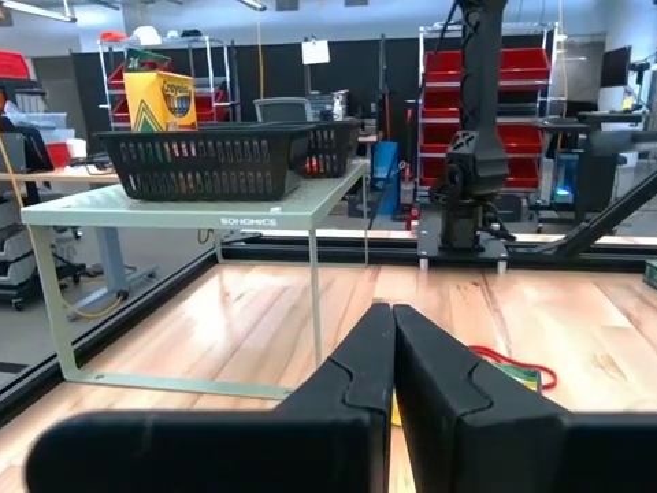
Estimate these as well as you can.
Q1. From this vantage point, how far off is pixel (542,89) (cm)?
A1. 353 cm

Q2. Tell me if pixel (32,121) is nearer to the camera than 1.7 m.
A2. No

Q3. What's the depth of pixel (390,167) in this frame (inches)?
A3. 139 in

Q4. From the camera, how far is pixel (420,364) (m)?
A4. 0.07 m

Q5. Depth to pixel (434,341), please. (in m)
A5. 0.08 m

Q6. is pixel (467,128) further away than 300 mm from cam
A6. Yes

